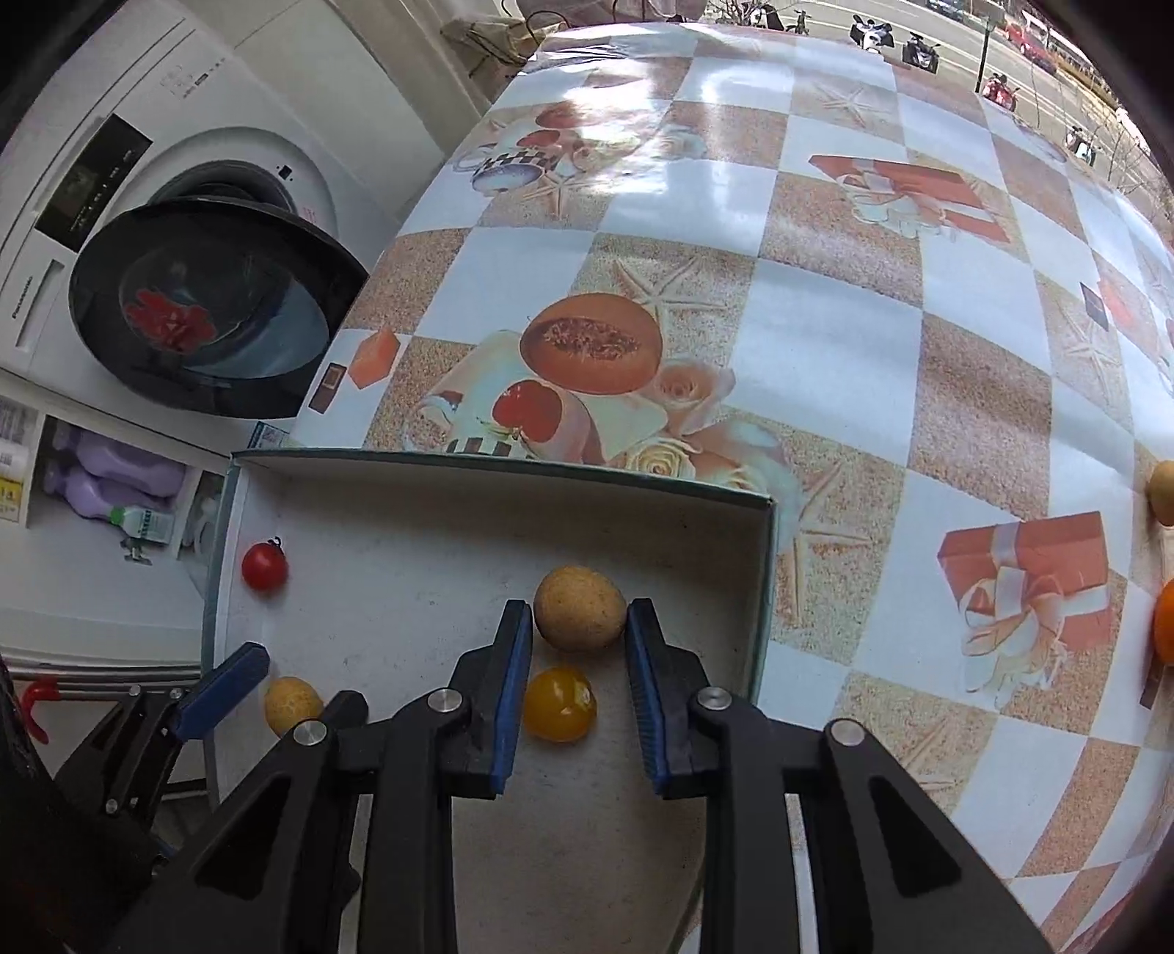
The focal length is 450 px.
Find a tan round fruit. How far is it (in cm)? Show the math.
Pixel: (580, 610)
Endpoints: (534, 608), (626, 608)
Size in the image = 626 - 534 = 92 px
Physical size ≈ 2.4 cm
Depth = focal length · physical size / size in the image = 450 · 2.4 / 92 = 11.7 cm
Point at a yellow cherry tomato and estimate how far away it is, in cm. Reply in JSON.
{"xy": [560, 700], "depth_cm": 11.3}
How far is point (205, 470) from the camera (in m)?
0.648
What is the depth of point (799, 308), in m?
0.133
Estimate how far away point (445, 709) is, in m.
0.073
